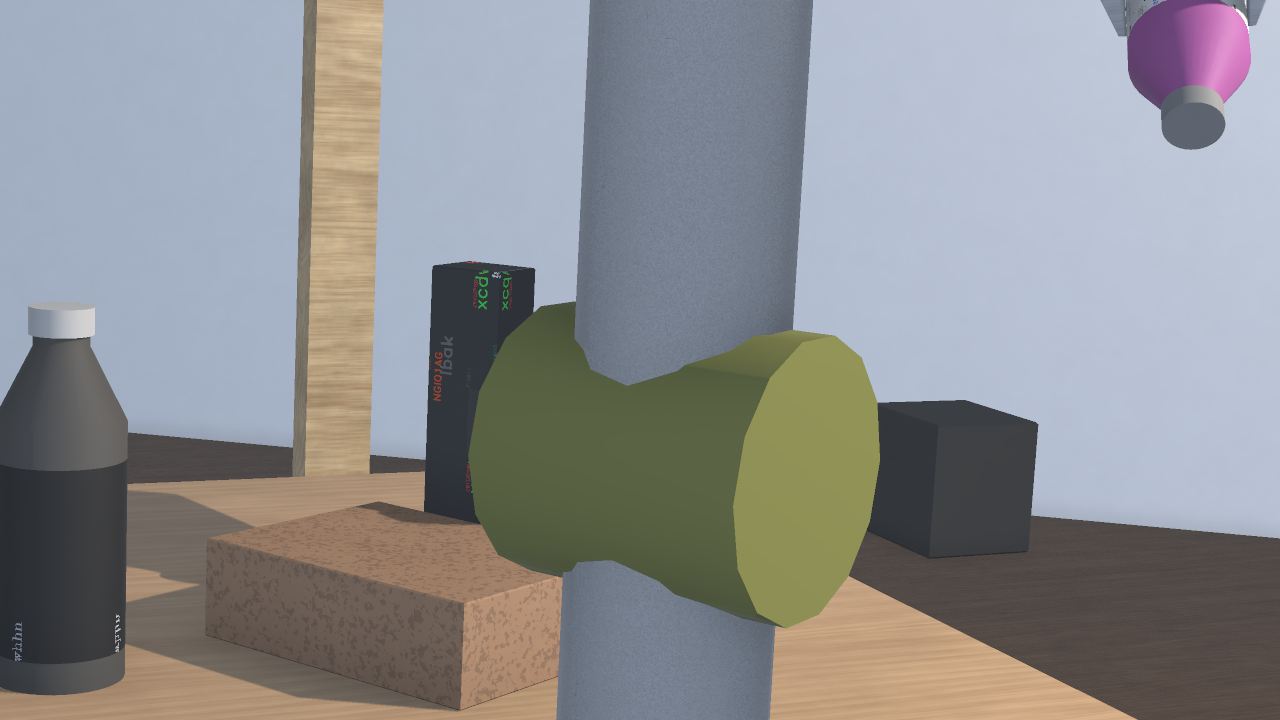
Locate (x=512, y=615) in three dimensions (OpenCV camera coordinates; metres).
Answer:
(-0.061, 0.122, 0.982)

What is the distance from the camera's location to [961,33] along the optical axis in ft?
14.544

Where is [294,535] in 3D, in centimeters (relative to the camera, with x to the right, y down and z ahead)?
(-17.8, 9.1, 106.5)

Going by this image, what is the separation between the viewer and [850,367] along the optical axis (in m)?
0.686

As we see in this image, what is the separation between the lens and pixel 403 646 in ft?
3.205

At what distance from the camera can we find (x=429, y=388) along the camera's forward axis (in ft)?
3.746

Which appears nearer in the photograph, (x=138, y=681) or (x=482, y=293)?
(x=138, y=681)

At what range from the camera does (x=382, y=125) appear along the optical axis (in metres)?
4.727

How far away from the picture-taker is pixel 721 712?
2.240 ft

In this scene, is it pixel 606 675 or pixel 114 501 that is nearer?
pixel 606 675

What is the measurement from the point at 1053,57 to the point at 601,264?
3.886 m

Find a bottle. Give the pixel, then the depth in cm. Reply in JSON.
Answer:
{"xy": [62, 513], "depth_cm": 94.2}

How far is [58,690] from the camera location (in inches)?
37.55

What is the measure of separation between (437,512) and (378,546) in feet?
0.330

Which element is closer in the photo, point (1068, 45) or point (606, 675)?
point (606, 675)

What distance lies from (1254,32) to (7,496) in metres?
3.790

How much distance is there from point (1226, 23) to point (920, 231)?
351.0cm

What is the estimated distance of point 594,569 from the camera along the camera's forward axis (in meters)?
0.682
